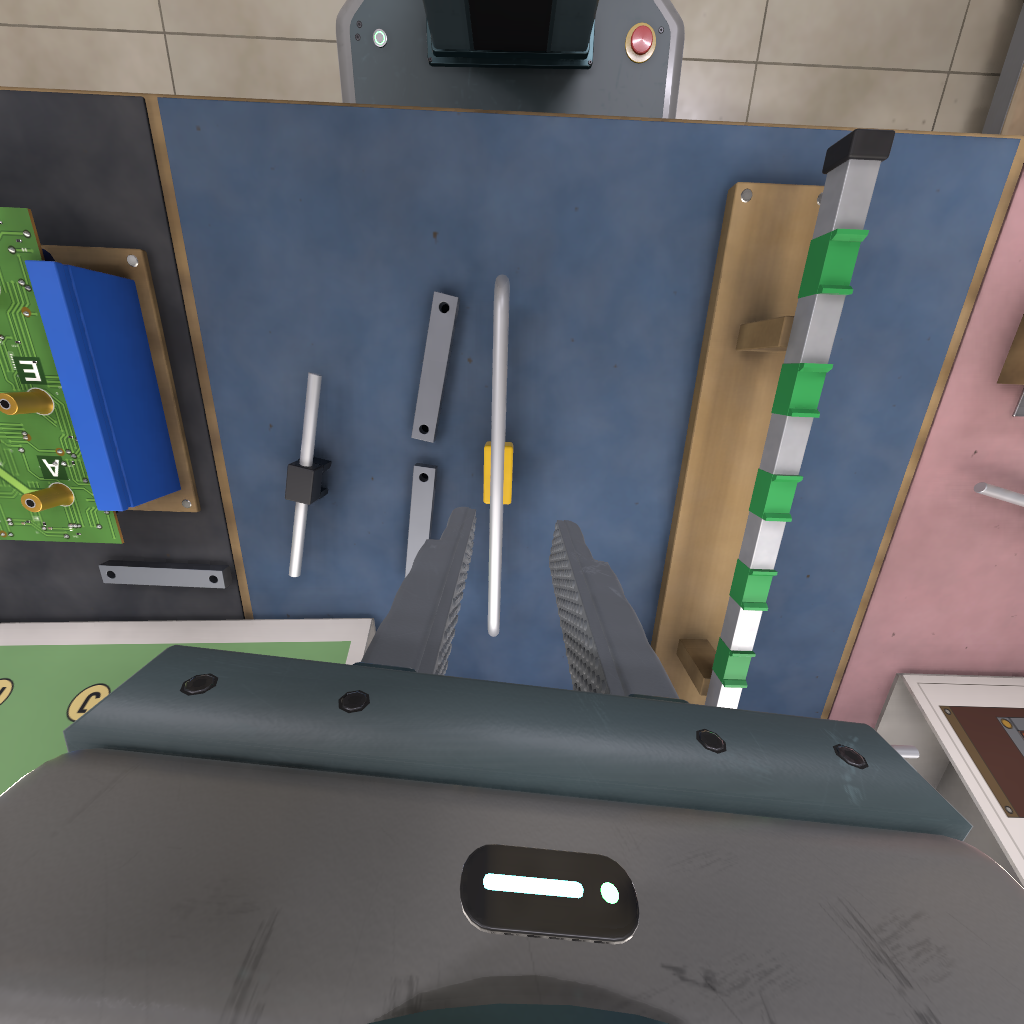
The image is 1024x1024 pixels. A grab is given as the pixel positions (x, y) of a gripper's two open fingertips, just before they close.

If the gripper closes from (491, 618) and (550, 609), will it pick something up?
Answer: No

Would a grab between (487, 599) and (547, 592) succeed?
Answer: No

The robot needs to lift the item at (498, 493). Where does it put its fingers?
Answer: [[475, 467], [520, 469]]

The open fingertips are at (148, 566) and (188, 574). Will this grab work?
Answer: No

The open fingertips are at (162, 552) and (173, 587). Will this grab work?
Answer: Yes

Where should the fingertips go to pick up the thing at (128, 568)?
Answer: [[165, 550], [174, 591]]

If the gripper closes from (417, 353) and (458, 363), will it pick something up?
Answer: Yes

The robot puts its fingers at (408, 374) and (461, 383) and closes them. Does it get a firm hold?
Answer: Yes

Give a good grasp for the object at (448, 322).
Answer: [[405, 369], [465, 374]]

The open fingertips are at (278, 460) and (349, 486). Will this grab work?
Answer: Yes

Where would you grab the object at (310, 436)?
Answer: [[284, 469], [341, 483]]

